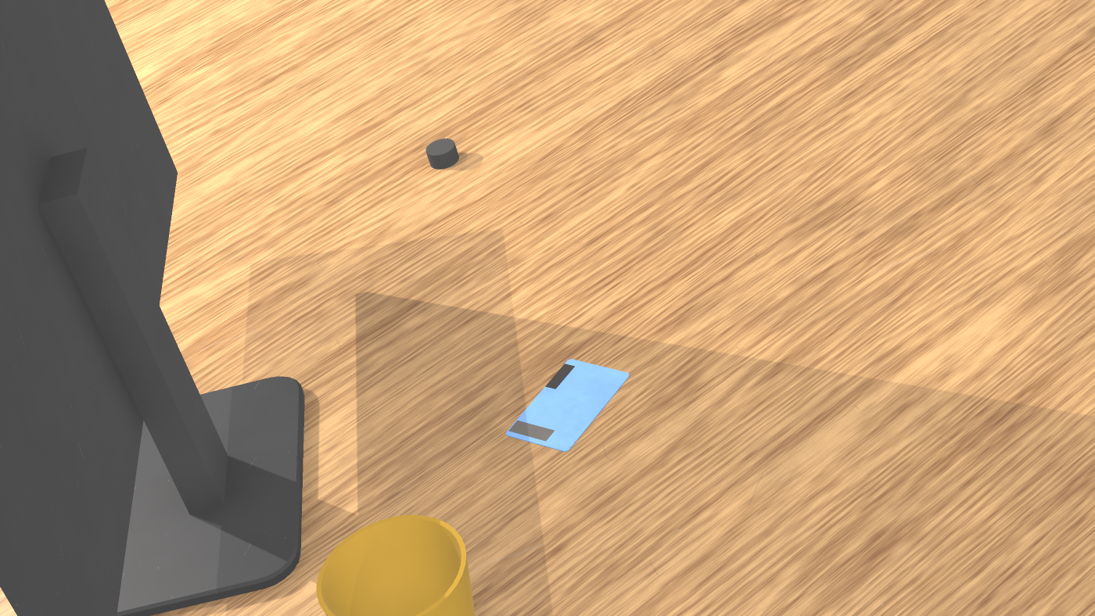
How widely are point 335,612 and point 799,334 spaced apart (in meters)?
0.406

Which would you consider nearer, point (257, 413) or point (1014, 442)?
point (1014, 442)

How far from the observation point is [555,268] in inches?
55.93

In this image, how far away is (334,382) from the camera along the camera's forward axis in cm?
137.1

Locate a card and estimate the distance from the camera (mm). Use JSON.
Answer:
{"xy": [568, 405], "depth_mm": 1285}

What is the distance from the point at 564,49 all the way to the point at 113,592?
0.786 m

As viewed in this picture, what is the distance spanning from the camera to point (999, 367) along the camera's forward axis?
121.4 centimetres

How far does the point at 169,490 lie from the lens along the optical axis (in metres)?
1.299

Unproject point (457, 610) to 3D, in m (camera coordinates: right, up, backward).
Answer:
(-0.052, -0.175, -1.053)

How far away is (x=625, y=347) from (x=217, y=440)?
30.1 centimetres

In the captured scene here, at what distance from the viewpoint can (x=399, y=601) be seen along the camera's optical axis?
112.4 cm

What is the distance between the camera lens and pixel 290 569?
3.976 ft

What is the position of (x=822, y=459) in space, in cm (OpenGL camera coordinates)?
(17.9, -9.9, -118.4)

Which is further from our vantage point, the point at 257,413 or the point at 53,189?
the point at 257,413

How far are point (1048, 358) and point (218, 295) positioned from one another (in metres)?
0.674

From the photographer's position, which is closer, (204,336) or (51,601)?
(51,601)

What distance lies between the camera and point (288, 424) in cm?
132.7

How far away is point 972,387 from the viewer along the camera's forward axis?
1.205 metres

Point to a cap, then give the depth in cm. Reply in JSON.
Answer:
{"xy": [442, 153], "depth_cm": 156.7}
